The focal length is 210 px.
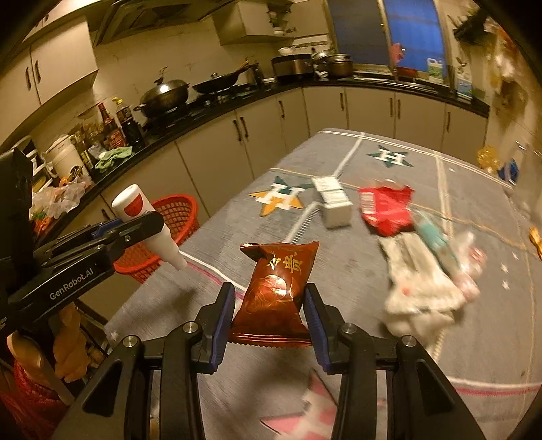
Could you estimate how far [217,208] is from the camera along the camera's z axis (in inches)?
43.94

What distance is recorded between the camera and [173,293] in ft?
0.780

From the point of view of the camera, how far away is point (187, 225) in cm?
31.6

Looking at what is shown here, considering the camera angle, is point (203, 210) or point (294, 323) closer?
point (294, 323)

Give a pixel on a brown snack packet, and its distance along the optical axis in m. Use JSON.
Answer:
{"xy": [276, 288], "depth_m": 0.103}

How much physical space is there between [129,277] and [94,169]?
0.542 meters

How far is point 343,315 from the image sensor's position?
0.603 ft

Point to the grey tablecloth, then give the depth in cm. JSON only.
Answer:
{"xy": [339, 271], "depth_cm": 22.0}

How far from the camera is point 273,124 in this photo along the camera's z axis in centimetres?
123.4

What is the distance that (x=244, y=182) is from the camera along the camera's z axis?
3.986 ft

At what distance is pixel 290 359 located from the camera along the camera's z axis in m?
0.164

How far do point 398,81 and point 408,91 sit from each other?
336 mm

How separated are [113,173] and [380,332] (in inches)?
34.57

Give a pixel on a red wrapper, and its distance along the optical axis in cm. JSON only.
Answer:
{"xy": [386, 210], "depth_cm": 25.7}

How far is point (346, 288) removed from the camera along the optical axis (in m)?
0.203

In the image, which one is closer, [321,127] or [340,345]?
[340,345]

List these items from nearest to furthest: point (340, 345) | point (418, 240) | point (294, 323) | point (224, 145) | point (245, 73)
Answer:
point (340, 345), point (294, 323), point (418, 240), point (224, 145), point (245, 73)

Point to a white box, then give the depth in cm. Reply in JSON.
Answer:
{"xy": [332, 203], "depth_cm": 25.1}

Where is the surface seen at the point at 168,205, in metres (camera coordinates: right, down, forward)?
(-0.221, -0.062, 0.425)

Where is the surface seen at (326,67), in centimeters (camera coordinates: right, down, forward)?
(53.3, -149.0, 135.5)

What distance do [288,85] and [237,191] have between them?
34.47 inches
